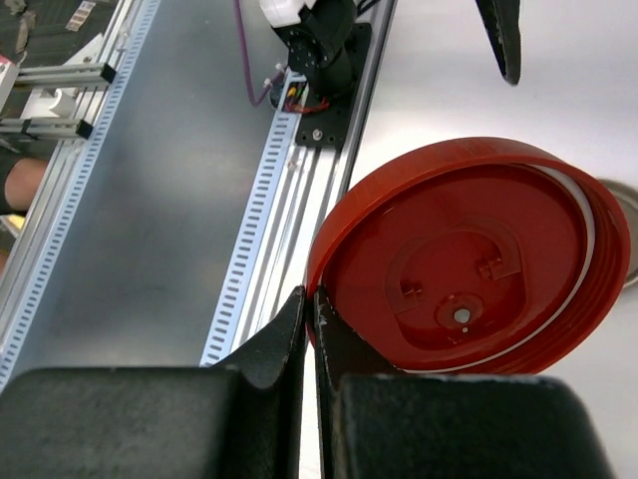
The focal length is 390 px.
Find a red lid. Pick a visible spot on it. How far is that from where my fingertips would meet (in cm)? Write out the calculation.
Where the fingertips would meet: pixel (309, 296), depth ≈ 14.9 cm
Red lid: pixel (475, 256), depth ≈ 15.6 cm
Forward = object depth - fingertip depth = 15.6 - 14.9 = 0.7 cm
Right of the fingertips ≈ 6.6 cm
Down from the fingertips ≈ -1.5 cm
Straight-line distance = √(forward² + right² + down²) = √(0.7² + 6.6² + (-1.5)²) = 6.8 cm
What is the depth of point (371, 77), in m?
0.531
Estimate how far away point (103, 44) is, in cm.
78.7
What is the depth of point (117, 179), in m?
0.654
